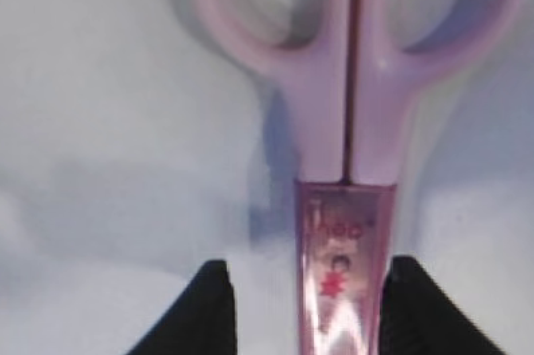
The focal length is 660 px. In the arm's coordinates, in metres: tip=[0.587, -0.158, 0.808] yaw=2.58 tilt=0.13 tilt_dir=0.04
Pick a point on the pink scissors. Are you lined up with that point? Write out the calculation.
Pink scissors: at (348, 99)
Spot straight below the gripper: (305, 261)
Offset right in the image ≈ 0.006 m
Offset up in the image ≈ 0.031 m
Image right, in the arm's axes = (cos(yaw), sin(yaw)) = (cos(2.58), sin(2.58)) = (-0.846, 0.533)
Image up, in the arm's axes = (-sin(yaw), cos(yaw)) = (-0.533, -0.846)
Move = offset right · image right + offset up · image up = 0.006 · (-0.846, 0.533) + 0.031 · (-0.533, -0.846) = (-0.022, -0.023) m
New position = tip + move = (0.587, -0.158) + (-0.022, -0.023) = (0.565, -0.181) m
Distance to move = √((-0.022)² + (-0.023)²) = 0.032 m
Lined up (within 0.02 m)? 0.032 ≥ 0.02, so no
